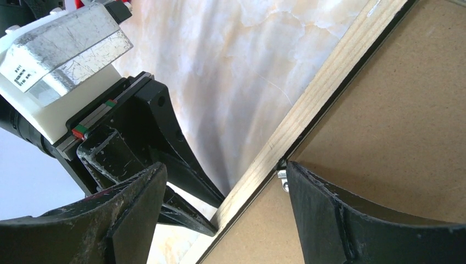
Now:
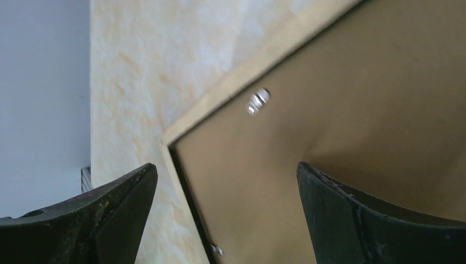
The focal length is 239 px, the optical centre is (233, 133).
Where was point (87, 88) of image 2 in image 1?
hidden
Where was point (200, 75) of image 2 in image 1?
[180, 82]
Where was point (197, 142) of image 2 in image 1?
hidden
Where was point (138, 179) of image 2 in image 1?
on the gripper
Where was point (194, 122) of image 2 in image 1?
hidden
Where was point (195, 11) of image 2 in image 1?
[178, 32]
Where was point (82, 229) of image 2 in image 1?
on the gripper
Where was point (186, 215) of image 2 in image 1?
hidden
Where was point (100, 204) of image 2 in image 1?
on the gripper
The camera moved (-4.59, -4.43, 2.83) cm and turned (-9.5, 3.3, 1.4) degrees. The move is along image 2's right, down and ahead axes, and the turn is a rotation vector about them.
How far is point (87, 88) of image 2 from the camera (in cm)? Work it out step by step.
In image 1: hidden, so can't triangulate
Depth by eye ≈ 49.9 cm
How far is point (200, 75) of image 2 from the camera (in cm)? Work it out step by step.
In image 1: (180, 82)
Lens distortion: small
Without the rotation = (180, 82) rotated by (9.5, -3.3, -1.4) degrees = (160, 39)
Parallax in x = 160 - 200 = -40 px
Pixels from centre = 160 - 233 = -73 px
Depth = (focal length * move right - pixels from centre * move ahead) / parallax = (239 * (-4.59) - (-73) * 2.83) / (-40) = (-1097.01 - (-206.59)) / (-40) = -890.42 / (-40) = 22.3 cm
